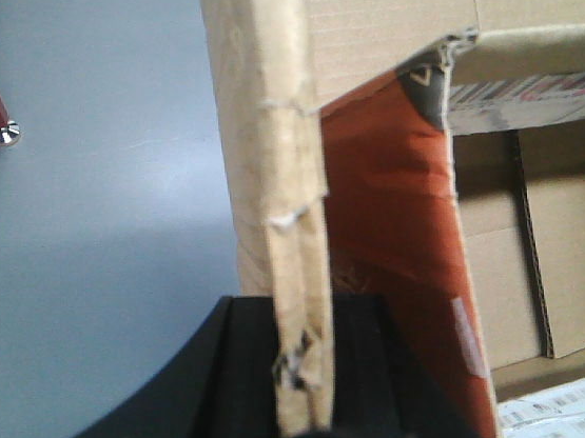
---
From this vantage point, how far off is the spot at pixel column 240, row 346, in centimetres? 9.6
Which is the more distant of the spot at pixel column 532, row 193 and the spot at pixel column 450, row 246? spot at pixel column 532, row 193
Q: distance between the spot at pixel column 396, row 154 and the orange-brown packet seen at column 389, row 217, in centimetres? 1.7
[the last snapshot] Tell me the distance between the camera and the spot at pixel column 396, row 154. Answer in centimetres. 11.9
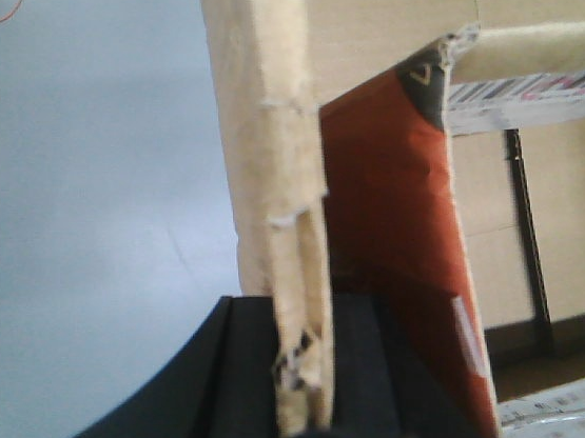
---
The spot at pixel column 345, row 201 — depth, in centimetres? 17.7
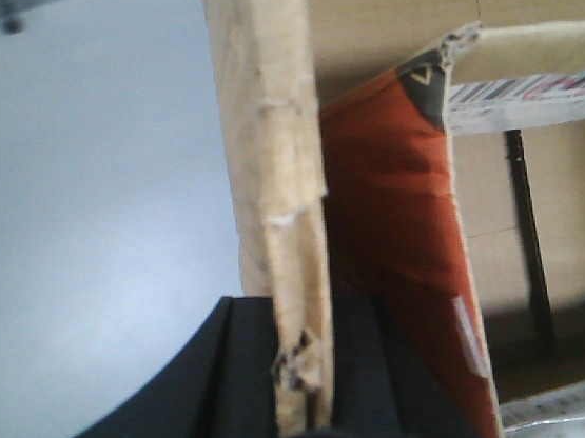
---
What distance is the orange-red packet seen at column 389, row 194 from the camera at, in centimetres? 13.8
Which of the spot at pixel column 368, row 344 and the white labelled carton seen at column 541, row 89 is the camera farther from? white labelled carton seen at column 541, row 89
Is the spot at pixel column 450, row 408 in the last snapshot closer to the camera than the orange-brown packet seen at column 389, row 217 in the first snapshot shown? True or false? True.
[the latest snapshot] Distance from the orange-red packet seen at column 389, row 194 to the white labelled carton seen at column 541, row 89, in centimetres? 10.7
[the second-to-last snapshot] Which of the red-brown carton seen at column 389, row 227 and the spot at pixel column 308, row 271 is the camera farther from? red-brown carton seen at column 389, row 227
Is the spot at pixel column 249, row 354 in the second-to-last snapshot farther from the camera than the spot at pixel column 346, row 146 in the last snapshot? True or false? False.
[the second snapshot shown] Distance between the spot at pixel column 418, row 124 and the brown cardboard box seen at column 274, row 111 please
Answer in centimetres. 3.6
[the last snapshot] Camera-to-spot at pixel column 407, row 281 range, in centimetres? 13.5
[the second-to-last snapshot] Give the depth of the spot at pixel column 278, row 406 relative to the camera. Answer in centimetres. 8.3
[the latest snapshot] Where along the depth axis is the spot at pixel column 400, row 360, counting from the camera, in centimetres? 9.1
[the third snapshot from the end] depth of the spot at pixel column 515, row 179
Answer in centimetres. 29.1
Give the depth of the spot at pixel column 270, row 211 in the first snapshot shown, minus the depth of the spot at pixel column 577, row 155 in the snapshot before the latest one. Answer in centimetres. -20.9
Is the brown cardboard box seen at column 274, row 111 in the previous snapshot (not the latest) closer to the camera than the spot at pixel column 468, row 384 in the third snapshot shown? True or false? True.
